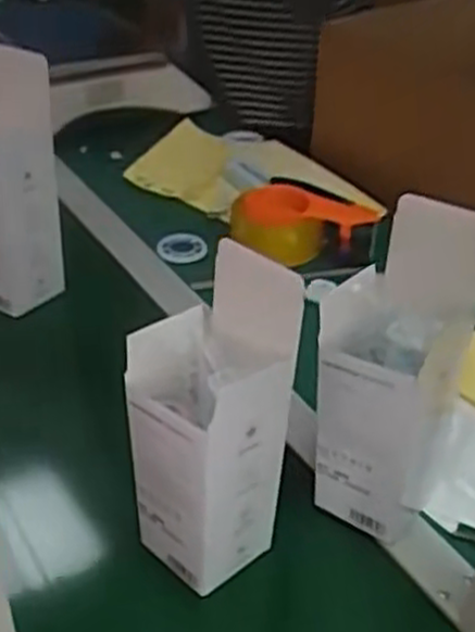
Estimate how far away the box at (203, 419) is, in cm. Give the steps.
Edges: (230, 239), (185, 584)
Real span ≈ 23.7 cm
Span in pixels = √((230 - 185)² + (584 - 239)²) = 348 px
Focal length ≈ 850 px
Distance from the camera = focal length · real span / span in pixels = 850 · 23.7 / 348 = 57.9 cm
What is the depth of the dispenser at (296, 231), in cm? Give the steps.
Edges: (230, 235), (380, 215)
Real span ≈ 17.9 cm
Span in pixels = √((380 - 230)² + (235 - 215)²) = 151 px
Distance from the camera = focal length · real span / span in pixels = 850 · 17.9 / 151 = 100.8 cm
